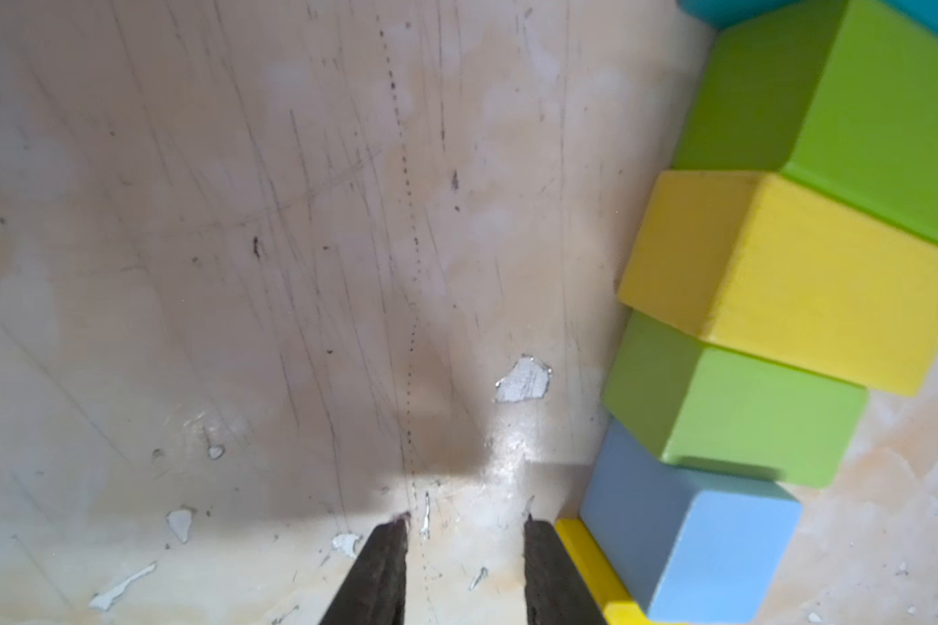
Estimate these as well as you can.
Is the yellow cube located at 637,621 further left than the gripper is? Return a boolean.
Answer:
false
